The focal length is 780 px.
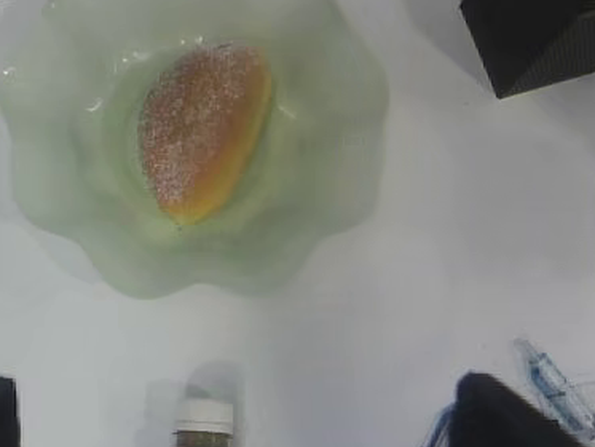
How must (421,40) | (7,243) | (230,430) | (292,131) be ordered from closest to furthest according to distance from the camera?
(230,430)
(7,243)
(292,131)
(421,40)

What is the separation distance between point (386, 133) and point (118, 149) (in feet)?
0.559

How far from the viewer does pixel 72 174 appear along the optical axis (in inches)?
17.77

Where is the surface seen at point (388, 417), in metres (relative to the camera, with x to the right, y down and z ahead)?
(0.052, 0.112, 0.463)

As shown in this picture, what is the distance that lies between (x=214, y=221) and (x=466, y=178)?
0.162 m

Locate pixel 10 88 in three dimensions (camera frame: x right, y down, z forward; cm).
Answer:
(-16.0, -7.6, 42.7)

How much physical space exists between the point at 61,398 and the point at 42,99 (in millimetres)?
172

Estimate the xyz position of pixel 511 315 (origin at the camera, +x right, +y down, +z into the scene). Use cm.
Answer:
(12.8, 5.5, 49.0)

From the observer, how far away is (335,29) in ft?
1.522

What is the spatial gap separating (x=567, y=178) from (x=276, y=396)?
9.10 inches

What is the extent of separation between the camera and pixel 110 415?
44.0cm

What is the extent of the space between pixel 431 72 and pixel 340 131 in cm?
9.2

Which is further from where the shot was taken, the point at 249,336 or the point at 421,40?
the point at 421,40

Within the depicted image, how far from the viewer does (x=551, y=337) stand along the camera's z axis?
1.606ft

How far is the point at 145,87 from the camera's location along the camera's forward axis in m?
0.487

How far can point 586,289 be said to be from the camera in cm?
50.1

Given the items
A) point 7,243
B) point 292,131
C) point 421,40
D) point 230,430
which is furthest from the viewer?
point 421,40

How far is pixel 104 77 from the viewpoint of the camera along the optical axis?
47.8 centimetres

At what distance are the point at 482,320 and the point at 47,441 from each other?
0.265m

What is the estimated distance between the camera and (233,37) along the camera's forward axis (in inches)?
19.36

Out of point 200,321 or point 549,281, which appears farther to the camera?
point 549,281

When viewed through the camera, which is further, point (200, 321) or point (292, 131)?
point (292, 131)

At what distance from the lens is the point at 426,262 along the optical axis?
1.610 feet
